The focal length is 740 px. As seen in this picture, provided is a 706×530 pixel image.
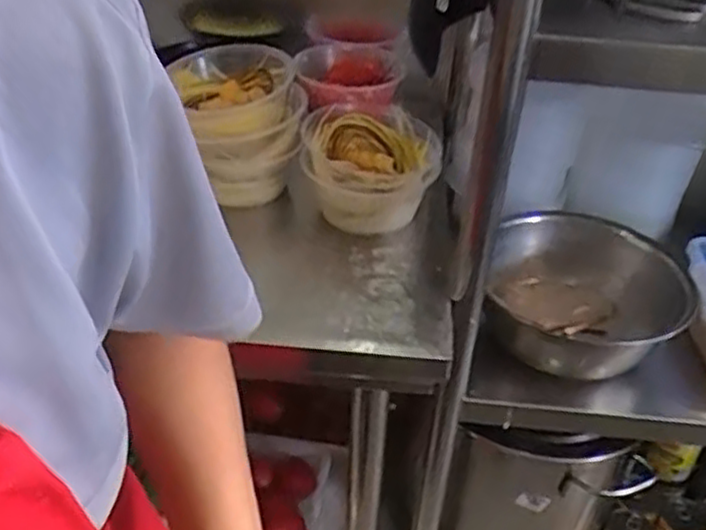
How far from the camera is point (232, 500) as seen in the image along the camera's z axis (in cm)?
41.4

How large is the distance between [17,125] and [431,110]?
1.053 meters

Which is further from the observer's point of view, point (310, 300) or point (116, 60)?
point (310, 300)

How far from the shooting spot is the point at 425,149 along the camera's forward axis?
2.950 feet

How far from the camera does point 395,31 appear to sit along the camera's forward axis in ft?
4.386

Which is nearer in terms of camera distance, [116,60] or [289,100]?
[116,60]

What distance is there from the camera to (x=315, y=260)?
87.7 cm

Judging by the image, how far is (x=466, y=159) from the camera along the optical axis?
3.865ft

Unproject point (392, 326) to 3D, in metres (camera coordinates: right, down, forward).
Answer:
(0.040, 0.063, 0.761)

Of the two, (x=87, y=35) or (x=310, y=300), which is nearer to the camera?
(x=87, y=35)

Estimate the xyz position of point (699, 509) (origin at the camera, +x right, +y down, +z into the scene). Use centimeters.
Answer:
(57.3, 40.4, 123.0)

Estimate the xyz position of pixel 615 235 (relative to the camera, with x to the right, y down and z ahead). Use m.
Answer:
(0.360, -0.040, 1.020)

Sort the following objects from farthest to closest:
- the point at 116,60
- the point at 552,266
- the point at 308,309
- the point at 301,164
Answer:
the point at 552,266 → the point at 301,164 → the point at 308,309 → the point at 116,60

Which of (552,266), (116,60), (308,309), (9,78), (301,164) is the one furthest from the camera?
(552,266)

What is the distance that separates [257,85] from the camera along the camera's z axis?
91.8 centimetres

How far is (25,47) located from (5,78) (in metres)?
0.010

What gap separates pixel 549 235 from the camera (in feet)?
3.506

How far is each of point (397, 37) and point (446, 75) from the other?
8.87 inches

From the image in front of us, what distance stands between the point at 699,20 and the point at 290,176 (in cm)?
48.8

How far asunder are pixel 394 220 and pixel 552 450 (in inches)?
14.99

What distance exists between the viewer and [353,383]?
797 millimetres

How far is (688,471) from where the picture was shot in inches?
48.87

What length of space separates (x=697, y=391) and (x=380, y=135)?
20.51 inches
